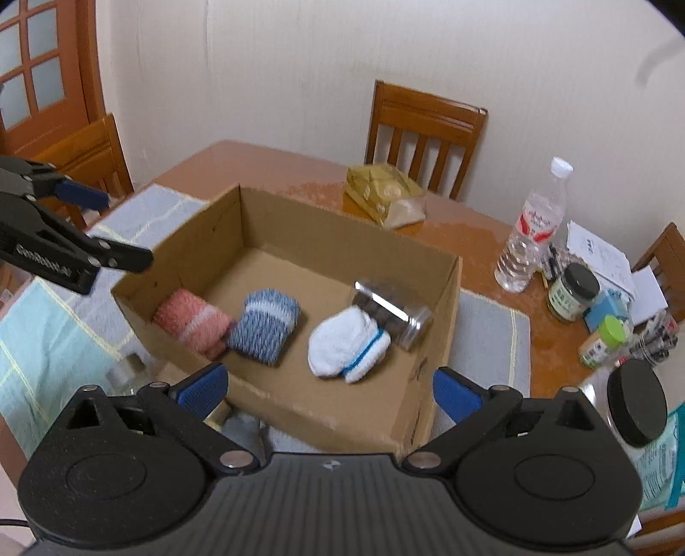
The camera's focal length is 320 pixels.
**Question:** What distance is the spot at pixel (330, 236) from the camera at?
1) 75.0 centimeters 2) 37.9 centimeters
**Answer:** 2

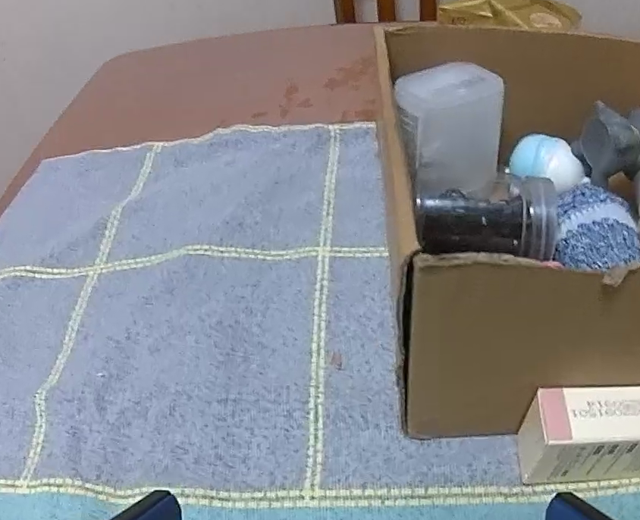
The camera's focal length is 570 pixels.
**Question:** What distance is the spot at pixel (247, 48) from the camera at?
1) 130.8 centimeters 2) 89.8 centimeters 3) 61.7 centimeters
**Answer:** 3

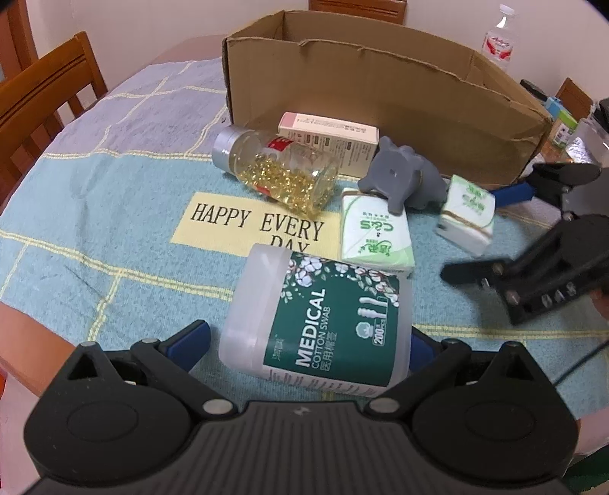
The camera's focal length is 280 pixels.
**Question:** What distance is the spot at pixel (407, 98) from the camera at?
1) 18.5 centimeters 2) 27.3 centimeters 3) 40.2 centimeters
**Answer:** 1

